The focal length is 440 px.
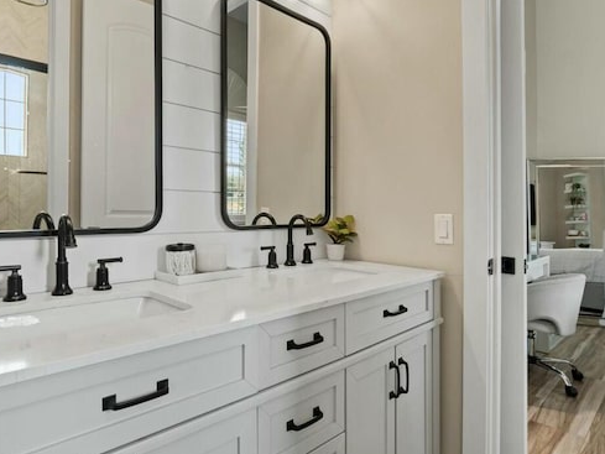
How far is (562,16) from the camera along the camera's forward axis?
4.79 meters

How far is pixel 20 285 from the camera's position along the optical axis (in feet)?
3.66

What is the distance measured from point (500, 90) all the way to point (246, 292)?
48.5 inches

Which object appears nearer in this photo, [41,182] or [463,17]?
[41,182]

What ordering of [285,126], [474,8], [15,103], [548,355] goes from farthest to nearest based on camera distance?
[548,355] → [285,126] → [474,8] → [15,103]

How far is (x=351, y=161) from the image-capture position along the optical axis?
210 centimetres

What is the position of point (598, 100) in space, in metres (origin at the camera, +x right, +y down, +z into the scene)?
(2.99, -1.28, 4.61)

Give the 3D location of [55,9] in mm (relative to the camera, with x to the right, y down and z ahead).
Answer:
(-733, -645, 1251)

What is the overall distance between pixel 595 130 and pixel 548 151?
0.44 m

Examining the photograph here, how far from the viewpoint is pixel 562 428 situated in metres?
2.36

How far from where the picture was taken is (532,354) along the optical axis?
315cm

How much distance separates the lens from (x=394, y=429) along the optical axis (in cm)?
151

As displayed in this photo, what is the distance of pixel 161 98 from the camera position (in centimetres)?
149

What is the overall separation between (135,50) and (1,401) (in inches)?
46.0

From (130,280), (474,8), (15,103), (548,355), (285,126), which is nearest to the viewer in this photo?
(15,103)

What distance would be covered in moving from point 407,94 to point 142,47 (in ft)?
3.52

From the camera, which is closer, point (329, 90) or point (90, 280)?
point (90, 280)

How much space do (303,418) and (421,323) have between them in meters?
0.67

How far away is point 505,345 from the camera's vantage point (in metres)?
1.75

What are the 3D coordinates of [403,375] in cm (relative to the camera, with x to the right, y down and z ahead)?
(35, 52, 155)

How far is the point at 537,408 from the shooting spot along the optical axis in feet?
8.49

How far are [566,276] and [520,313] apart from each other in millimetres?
1610

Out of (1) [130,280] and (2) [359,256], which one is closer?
(1) [130,280]
